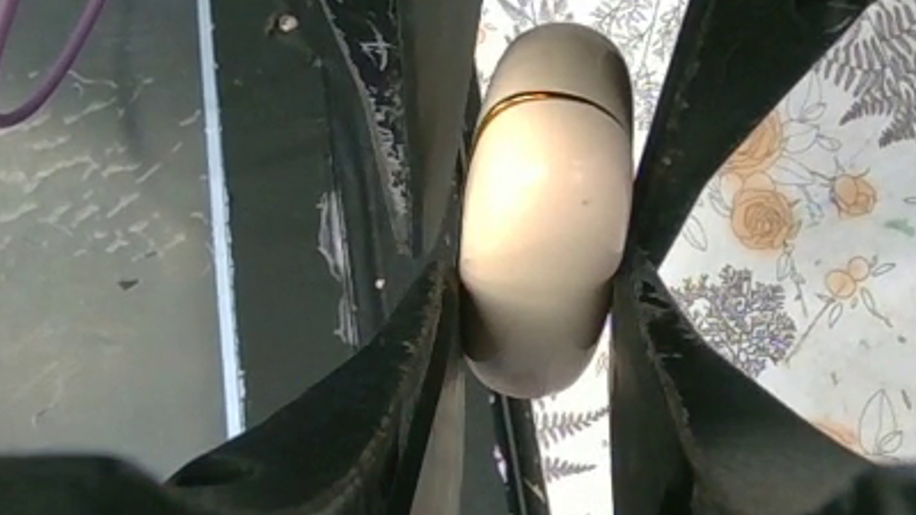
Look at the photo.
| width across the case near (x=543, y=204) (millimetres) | 22 |
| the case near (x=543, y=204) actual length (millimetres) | 56 |
